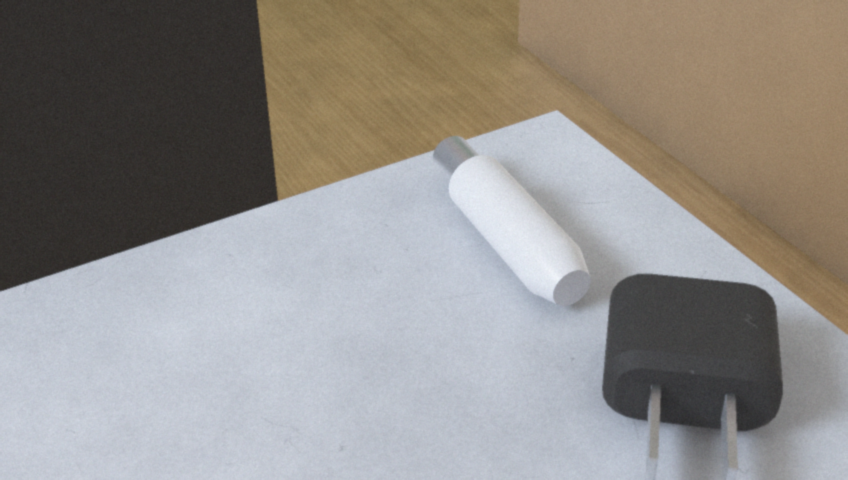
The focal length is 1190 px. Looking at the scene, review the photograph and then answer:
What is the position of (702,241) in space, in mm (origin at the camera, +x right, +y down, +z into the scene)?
(61, 0, 260)

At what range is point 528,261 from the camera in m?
0.239

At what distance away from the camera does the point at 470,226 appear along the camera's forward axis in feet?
0.871

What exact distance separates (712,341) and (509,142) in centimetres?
9.8

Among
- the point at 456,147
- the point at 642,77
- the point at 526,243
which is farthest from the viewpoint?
the point at 642,77

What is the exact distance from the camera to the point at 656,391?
0.207 metres

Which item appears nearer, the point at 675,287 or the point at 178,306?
the point at 675,287

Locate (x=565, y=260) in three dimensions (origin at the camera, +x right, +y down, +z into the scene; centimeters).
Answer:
(2.8, 0.4, 23.6)

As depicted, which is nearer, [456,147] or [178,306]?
[178,306]

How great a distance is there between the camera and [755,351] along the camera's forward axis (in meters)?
0.207

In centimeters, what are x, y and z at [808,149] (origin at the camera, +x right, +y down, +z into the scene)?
(43.0, -10.1, 133.4)

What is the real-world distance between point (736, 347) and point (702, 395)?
10 millimetres

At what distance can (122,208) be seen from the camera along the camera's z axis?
53.7 cm

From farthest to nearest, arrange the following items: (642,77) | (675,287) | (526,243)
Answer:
(642,77) → (526,243) → (675,287)

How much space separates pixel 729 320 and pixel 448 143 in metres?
0.085

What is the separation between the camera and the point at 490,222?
251mm

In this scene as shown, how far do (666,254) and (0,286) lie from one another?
36.1 centimetres

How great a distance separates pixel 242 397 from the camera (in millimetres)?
224

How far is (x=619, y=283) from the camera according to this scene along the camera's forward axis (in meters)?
0.226

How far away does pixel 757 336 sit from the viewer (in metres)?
0.210

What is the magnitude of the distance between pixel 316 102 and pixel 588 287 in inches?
58.08

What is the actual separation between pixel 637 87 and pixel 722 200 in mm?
201
